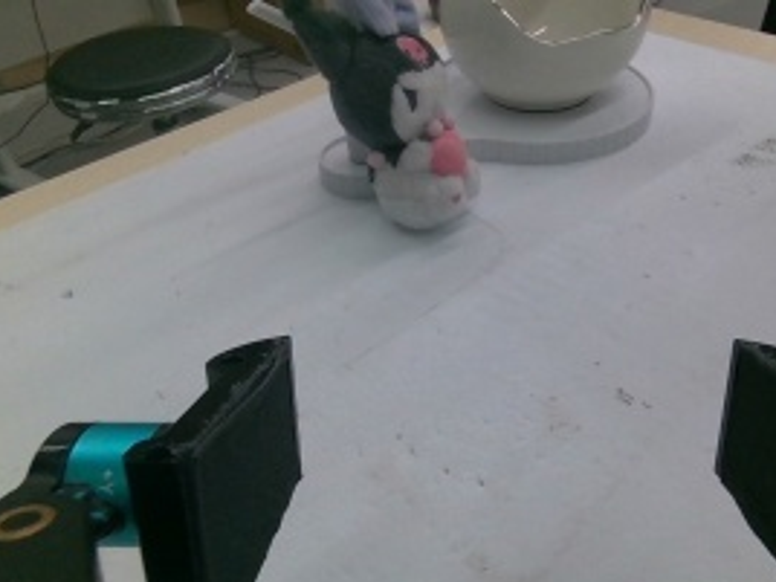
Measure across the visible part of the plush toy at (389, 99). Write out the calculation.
Physical size ≈ 5.7 cm
Edges: (343, 123), (444, 73)
Size in the image = √((444 - 343)² + (123 - 73)²) = 113 px
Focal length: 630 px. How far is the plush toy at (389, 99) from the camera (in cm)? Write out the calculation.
Depth = focal length × physical size / size in the image = 630 × 5.7 / 113 = 31.8 cm
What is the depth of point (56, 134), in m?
1.842
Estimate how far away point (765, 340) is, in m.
0.286
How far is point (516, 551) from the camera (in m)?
0.217
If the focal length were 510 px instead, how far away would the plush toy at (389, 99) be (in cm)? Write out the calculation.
Depth = focal length × physical size / size in the image = 510 × 5.7 / 113 = 25.7 cm
